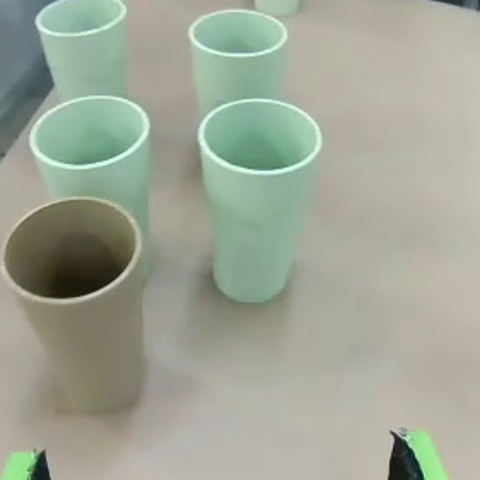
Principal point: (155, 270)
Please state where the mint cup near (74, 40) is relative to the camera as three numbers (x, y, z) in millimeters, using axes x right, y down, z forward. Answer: (-78, -219, 554)
